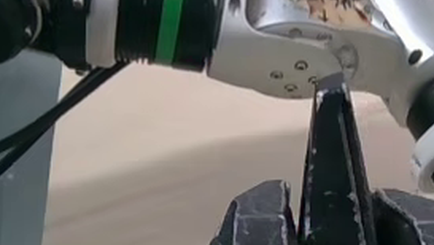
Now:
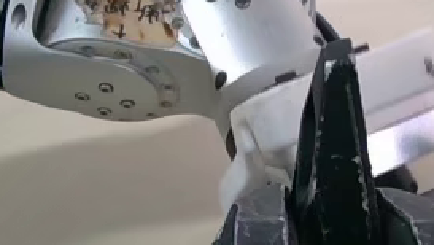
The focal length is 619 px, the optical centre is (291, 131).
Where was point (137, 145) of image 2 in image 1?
[275, 155]
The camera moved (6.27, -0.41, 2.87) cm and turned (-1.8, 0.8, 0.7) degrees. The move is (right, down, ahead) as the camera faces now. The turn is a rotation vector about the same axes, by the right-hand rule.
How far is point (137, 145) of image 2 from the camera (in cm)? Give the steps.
Same point in image 1: (275, 155)
Lens distortion: small
With the camera's turn undone = (275, 155) rotated by (1.8, -0.8, -0.7) degrees = (267, 136)
Disparity in x = 267 - 137 = 130 px
Pixels from centre = 267 - 291 = -24 px
Depth = (focal length * move right - pixels from centre * move ahead) / disparity = (619 * 6.27 - (-24) * 2.87) / 130 = (3881.13 - (-68.88)) / 130 = 3950.01 / 130 = 30.4 cm
